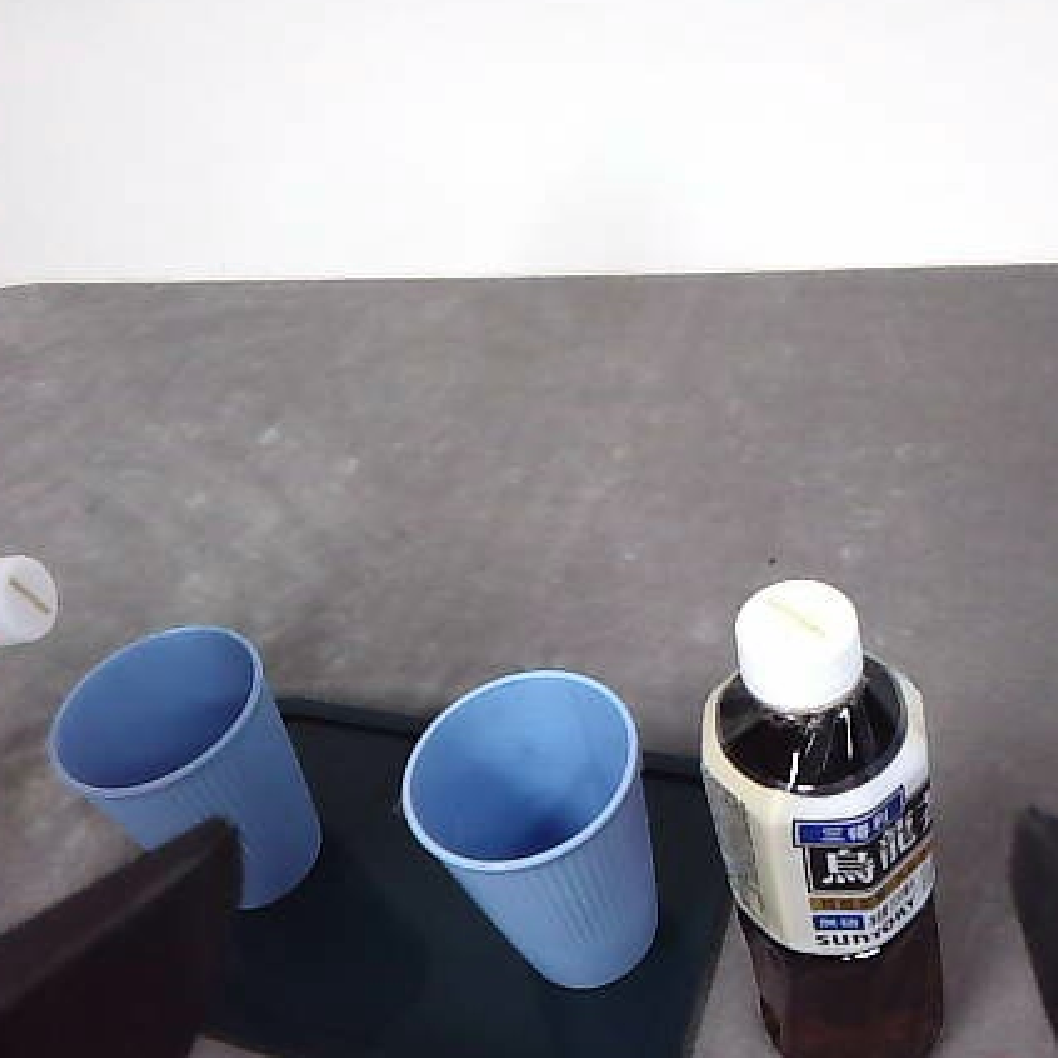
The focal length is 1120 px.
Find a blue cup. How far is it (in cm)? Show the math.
Pixel: (168, 734)
Edges: (98, 663), (318, 848)
Span in the image = √((318 − 98)² + (848 − 663)²) = 287 px
Physical span ≈ 12.0 cm
Depth = focal length × physical span / span in the image = 1120 × 12.0 / 287 = 46.8 cm
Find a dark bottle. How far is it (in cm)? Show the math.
Pixel: (814, 739)
Edges: (722, 843), (929, 828)
Span in the image = √((929 − 722)² + (843 − 828)²) = 208 px
Physical span ≈ 5.6 cm
Depth = focal length × physical span / span in the image = 1120 × 5.6 / 208 = 30.2 cm
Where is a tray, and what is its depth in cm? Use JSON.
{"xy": [368, 976], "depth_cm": 45.4}
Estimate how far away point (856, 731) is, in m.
0.285
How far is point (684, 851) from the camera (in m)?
0.469
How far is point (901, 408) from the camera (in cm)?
65.3
